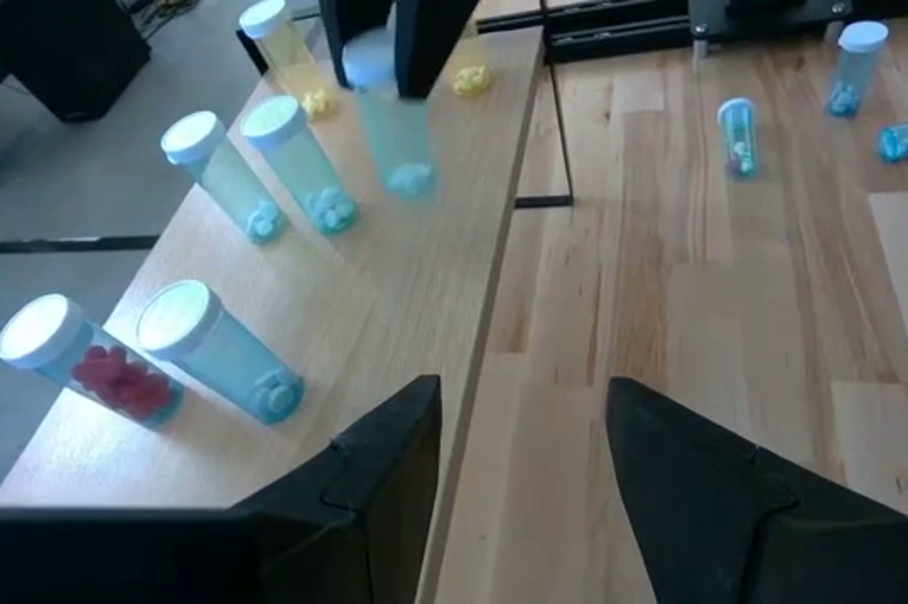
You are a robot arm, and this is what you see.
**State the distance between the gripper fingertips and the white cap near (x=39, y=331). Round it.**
It's 7 in.

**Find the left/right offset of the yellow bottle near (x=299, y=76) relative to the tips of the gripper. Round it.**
My estimate is 5 in left.

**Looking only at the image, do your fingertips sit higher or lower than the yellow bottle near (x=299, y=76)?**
In the image, the fingertips appear lower than the yellow bottle near (x=299, y=76).

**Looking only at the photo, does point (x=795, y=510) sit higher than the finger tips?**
No.

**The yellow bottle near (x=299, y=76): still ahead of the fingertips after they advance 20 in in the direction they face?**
No

